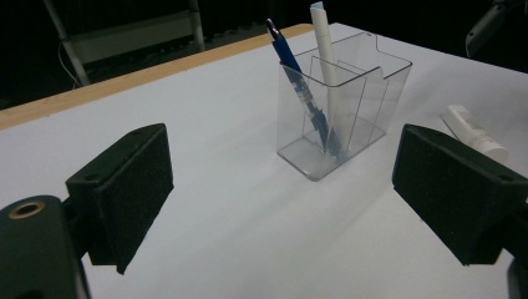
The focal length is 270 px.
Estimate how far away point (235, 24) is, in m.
2.666
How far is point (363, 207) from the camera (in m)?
0.241
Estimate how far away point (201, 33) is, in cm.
186.0
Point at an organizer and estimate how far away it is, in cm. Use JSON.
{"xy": [356, 101], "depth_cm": 22.7}
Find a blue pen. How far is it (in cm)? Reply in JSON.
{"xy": [330, 142], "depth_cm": 23.7}
